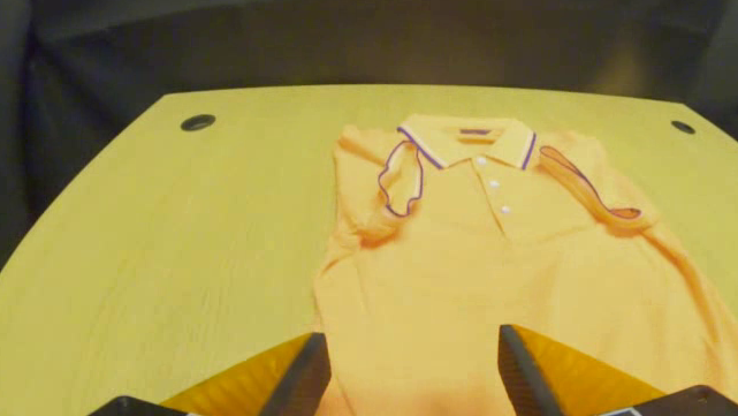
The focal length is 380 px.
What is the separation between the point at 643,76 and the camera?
562 millimetres

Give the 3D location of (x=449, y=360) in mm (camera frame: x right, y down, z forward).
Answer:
(50, 115, 221)

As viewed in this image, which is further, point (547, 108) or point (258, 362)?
point (547, 108)

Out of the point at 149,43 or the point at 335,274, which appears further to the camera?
the point at 149,43

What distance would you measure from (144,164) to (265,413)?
1.509 ft

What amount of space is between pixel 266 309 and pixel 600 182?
345 mm

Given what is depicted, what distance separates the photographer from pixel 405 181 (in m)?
0.346

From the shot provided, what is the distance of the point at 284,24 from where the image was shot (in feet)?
1.837

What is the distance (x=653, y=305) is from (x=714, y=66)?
77.1 cm

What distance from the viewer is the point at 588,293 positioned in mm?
249

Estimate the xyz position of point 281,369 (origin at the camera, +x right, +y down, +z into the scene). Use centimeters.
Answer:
(-3.2, 6.4, 11.6)

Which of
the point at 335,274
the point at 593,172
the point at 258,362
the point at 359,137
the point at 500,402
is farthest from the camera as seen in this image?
the point at 359,137

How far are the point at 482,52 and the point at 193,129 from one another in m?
0.508

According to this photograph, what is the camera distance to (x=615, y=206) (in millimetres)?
298

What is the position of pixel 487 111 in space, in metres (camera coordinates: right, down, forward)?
(0.188, -0.175, 0.547)

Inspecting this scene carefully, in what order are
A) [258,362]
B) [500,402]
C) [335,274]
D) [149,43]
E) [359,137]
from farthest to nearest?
[149,43] > [359,137] > [335,274] > [500,402] > [258,362]

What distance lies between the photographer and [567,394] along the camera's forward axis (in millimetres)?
86

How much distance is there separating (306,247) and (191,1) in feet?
1.902

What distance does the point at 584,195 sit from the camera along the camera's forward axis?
0.329m

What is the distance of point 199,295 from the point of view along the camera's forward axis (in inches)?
10.55

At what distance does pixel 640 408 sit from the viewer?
0.201 ft

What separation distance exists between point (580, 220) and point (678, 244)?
110 millimetres

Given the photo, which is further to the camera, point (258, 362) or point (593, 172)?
point (593, 172)
